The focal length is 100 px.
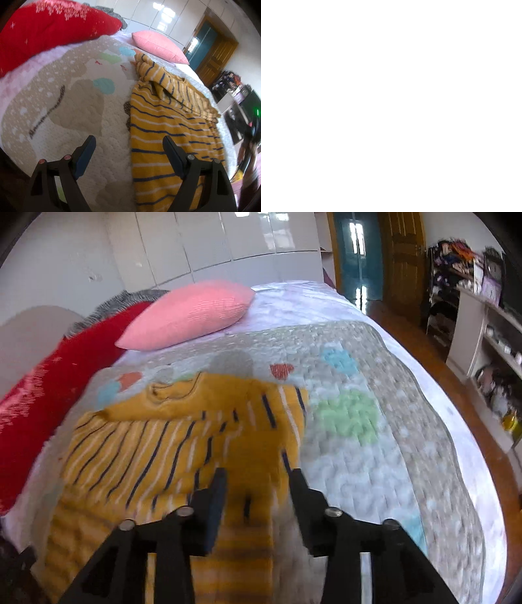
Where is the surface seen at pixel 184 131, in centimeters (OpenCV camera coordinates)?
(12.9, 5.1, 20.5)

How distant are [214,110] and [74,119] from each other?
0.473 m

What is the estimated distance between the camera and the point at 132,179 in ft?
0.374

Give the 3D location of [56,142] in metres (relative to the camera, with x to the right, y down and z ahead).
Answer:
(-0.098, 0.045, 0.106)

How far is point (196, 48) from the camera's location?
2.252 meters

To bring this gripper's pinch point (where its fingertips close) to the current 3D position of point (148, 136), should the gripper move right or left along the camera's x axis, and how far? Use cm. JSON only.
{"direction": "right", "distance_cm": 3.3}

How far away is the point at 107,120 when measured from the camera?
16.0 cm

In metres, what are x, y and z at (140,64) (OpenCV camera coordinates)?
(0.035, -0.145, 0.296)

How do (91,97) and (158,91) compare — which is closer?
(91,97)

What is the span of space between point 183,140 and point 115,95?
6.70 inches

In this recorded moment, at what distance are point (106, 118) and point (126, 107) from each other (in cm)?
4.9

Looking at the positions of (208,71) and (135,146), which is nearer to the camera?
(135,146)

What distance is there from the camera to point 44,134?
0.103 metres

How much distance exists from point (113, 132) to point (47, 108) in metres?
0.121

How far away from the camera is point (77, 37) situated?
30.5cm

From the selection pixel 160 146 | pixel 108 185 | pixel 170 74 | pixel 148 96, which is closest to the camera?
pixel 108 185

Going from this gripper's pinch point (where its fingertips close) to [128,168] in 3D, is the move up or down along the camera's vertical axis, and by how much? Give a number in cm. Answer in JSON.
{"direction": "down", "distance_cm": 4.7}

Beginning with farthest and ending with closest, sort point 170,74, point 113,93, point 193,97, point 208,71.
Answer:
point 208,71 > point 170,74 > point 193,97 > point 113,93

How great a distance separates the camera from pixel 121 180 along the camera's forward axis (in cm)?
10.9

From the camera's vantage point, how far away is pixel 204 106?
31.4 cm

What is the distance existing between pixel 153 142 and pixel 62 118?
151 millimetres

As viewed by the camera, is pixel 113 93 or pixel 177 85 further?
pixel 177 85

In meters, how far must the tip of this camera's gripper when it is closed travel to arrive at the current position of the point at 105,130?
0.040

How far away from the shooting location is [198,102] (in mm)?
304

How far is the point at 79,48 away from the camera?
298 mm

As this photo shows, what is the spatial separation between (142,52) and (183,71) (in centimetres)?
34.6

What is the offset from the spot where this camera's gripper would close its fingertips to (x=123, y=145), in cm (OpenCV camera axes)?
(-0.9, 1.8, 1.3)
